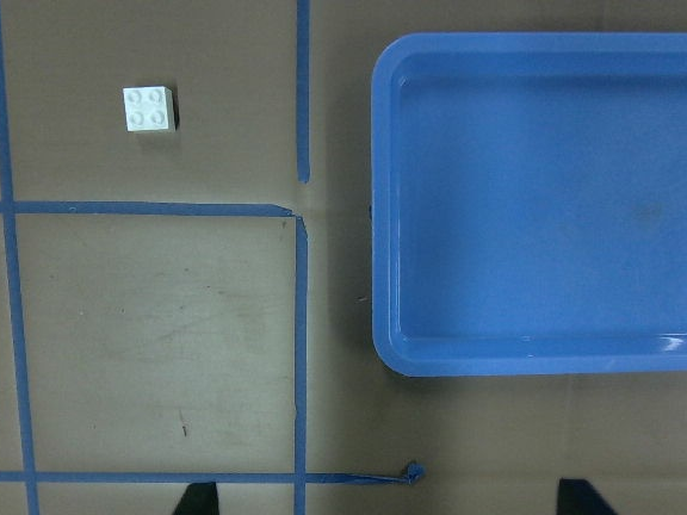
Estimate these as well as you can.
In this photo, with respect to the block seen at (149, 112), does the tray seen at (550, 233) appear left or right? Right
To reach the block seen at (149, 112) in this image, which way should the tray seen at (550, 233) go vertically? Up
